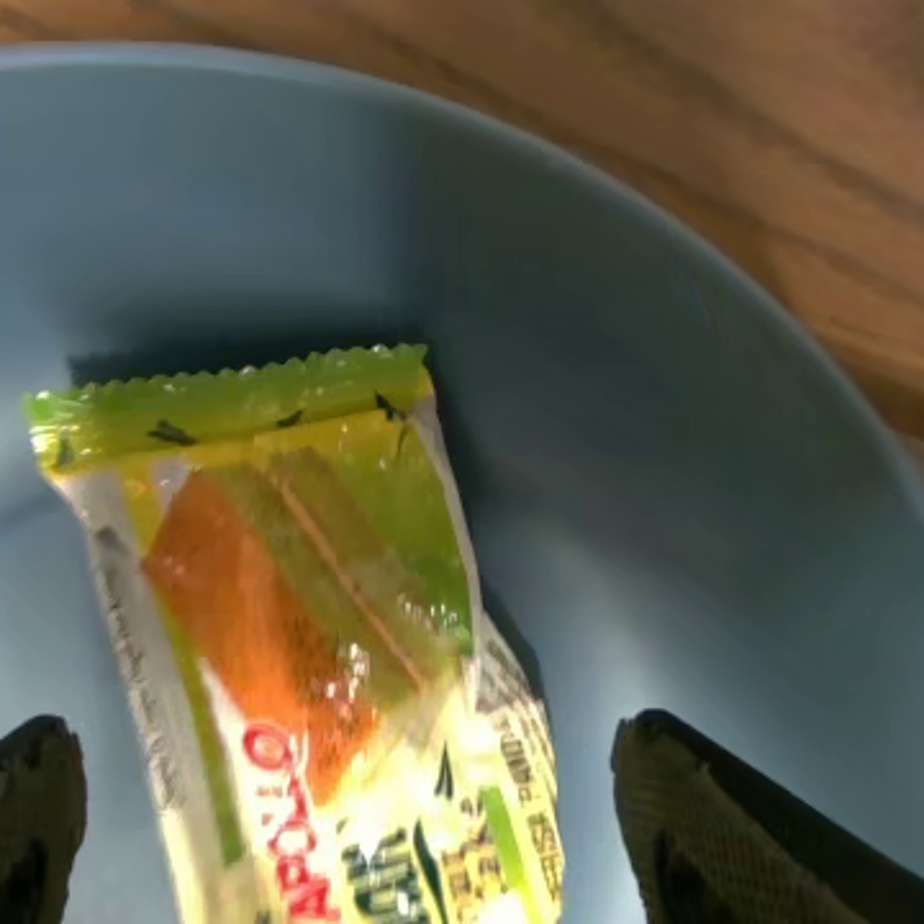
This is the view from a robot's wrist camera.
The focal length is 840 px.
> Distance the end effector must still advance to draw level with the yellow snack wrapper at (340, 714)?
Close to 0.7 inches.
